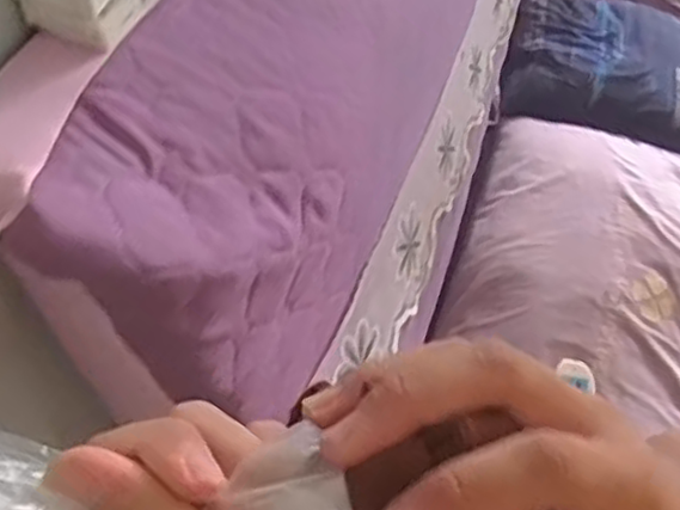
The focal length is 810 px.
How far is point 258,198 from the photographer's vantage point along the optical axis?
1.937 ft

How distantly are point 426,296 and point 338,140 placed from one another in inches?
13.91

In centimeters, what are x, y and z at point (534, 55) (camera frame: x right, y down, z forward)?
(34.1, -34.9, 138.7)

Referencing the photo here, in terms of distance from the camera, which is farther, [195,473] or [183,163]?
[183,163]

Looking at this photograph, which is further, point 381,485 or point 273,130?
point 273,130

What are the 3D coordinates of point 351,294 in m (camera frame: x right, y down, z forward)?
(0.012, 0.038, 0.783)

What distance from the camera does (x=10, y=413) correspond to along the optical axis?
23.42 inches

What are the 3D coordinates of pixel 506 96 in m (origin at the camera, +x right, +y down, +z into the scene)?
(0.284, -0.271, 1.359)

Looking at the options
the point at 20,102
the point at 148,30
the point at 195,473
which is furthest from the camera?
the point at 148,30

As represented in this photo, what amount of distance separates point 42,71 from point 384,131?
36.3 cm

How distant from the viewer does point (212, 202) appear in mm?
543

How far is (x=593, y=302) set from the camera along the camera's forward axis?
3.451 feet

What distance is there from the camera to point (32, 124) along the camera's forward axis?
477mm

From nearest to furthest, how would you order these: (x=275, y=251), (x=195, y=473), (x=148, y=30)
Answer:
(x=195, y=473), (x=148, y=30), (x=275, y=251)

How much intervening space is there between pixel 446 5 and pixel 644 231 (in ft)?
1.44

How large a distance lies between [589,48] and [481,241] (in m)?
0.48

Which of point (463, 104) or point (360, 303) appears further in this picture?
point (463, 104)

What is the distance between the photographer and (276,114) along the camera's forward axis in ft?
2.00

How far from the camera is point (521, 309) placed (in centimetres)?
105.6

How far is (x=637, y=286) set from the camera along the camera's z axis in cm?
107.0

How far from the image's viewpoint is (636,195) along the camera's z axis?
117.9 centimetres

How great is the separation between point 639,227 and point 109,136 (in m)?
0.84

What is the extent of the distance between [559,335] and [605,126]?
0.48 metres
